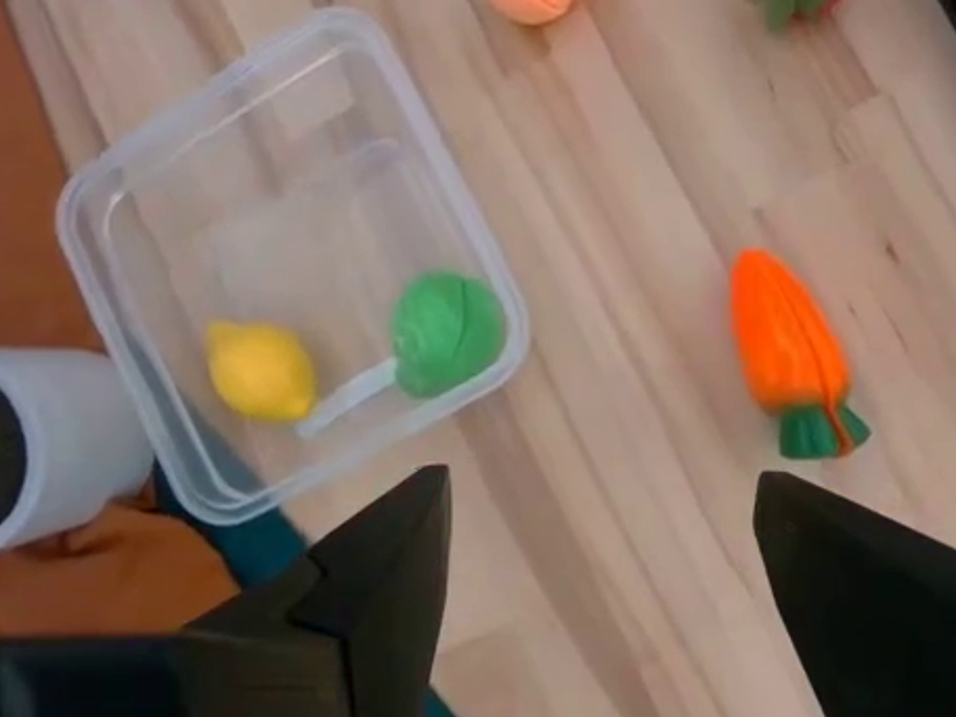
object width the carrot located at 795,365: 38 mm.
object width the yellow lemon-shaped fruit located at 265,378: 45 mm.
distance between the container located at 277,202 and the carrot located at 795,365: 264 mm.
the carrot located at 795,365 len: 92 mm.
